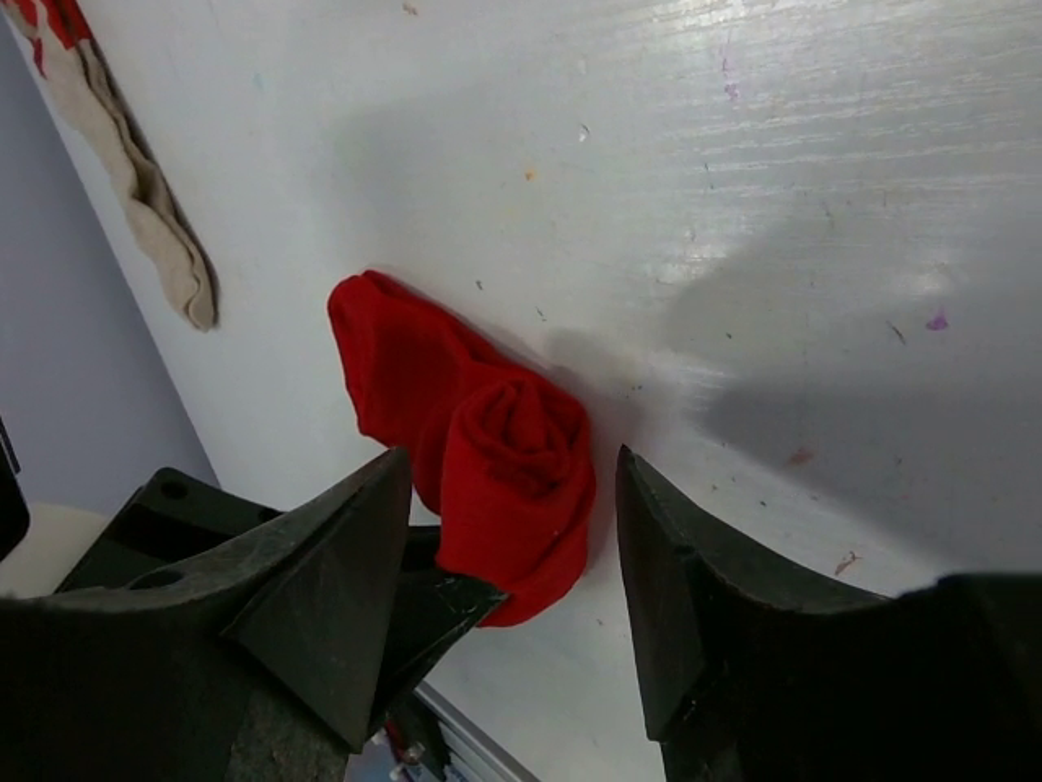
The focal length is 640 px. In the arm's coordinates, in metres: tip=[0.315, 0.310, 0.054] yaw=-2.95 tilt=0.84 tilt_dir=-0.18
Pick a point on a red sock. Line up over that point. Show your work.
Red sock: pixel (494, 439)
Spot straight below the gripper: (621, 398)
Gap right in the picture ≈ -0.021 m
Gap up in the picture ≈ -0.010 m
Picture right, in the arm's axes = (cos(yaw), sin(yaw)) = (cos(-2.95), sin(-2.95)) = (-0.982, -0.190)
Picture up, in the arm's axes = (-sin(yaw), cos(yaw)) = (0.190, -0.982)
Move = gap right × picture right + gap up × picture up = -0.021 × (-0.982, -0.190) + (-0.010) × (0.190, -0.982) = (0.019, 0.014) m
Goal = tip + move = (0.315, 0.310) + (0.019, 0.014) = (0.334, 0.324) m
Distance to move = √(0.019² + 0.014²) = 0.024 m
Lined up before moving (within 0.02 m)? 0.024 ≥ 0.02, so no
